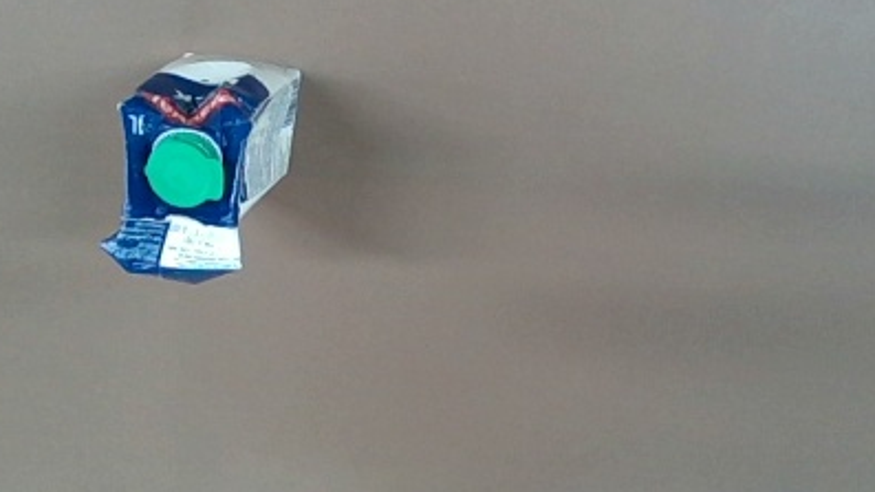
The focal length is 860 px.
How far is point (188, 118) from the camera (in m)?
0.39
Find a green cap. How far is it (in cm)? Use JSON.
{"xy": [188, 162], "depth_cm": 36.9}
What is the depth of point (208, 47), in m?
0.55
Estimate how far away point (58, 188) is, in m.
0.57
